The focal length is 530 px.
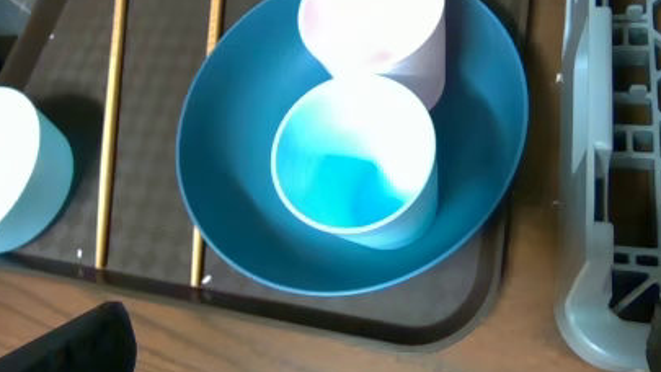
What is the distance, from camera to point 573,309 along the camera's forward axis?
0.22 m

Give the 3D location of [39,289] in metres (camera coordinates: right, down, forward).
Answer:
(-0.193, 0.069, 0.378)

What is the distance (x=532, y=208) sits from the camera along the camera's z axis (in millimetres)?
287

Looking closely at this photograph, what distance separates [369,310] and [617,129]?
16.7cm

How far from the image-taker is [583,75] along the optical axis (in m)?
0.21

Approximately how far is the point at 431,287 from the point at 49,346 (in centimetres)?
23.3

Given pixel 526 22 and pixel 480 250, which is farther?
pixel 526 22

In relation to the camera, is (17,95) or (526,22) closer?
(526,22)

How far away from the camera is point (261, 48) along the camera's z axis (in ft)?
1.12

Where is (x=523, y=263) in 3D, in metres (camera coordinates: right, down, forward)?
(0.104, 0.042, 0.279)

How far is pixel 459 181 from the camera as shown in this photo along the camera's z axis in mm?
298

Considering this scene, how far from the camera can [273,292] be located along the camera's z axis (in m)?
0.32

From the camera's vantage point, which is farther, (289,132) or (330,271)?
(330,271)

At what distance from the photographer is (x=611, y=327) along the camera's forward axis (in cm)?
21.9

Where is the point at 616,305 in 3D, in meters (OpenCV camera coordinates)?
(0.138, 0.058, 0.247)

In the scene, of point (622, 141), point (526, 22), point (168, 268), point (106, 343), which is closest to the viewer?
point (106, 343)

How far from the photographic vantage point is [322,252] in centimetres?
30.8

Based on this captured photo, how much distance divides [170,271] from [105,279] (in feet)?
0.16

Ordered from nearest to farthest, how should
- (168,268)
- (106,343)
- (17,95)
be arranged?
1. (106,343)
2. (168,268)
3. (17,95)

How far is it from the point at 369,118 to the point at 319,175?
0.132 ft

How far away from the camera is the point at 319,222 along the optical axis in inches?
8.83

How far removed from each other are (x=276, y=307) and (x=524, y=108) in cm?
17.7

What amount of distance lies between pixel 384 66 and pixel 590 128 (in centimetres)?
9.6
